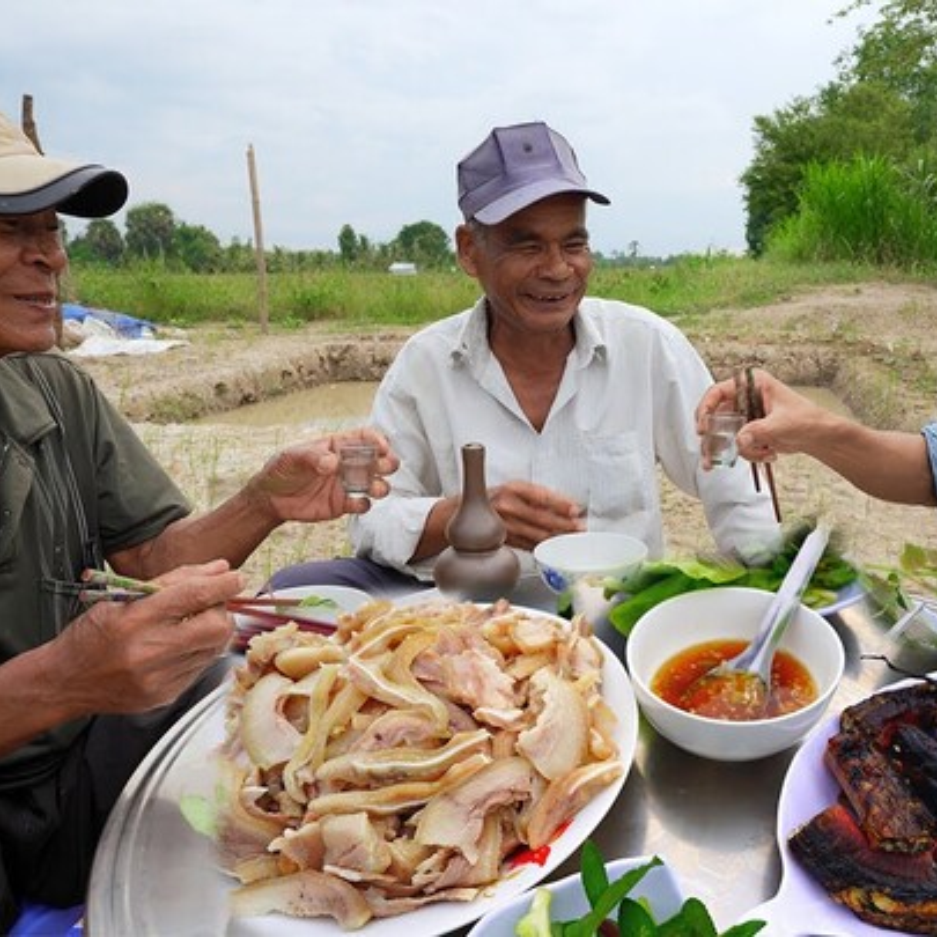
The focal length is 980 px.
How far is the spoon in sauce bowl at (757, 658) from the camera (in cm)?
72.4
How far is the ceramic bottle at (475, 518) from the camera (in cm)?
85.7
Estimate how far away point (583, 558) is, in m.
0.905
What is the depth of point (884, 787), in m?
0.578
